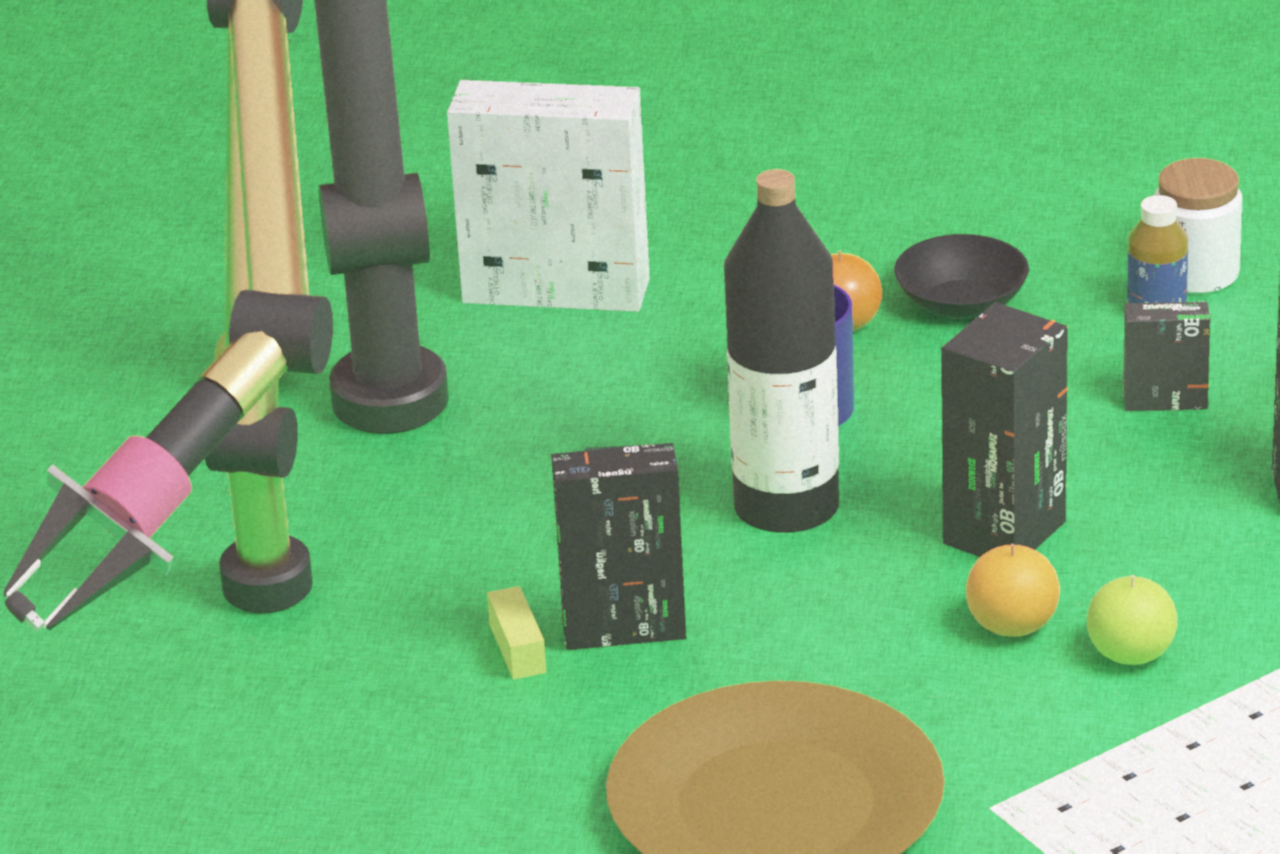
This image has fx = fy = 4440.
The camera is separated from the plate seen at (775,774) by 3.4 m.
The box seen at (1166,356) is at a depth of 3.7 m.
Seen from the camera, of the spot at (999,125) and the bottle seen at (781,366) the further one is the spot at (999,125).
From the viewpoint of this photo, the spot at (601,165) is 3.9 m away.
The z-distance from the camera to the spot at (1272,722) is 3.4 m.
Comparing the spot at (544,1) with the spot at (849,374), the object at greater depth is the spot at (544,1).
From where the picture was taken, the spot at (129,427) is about 3.8 m away.
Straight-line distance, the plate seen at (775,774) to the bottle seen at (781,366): 0.4 m.
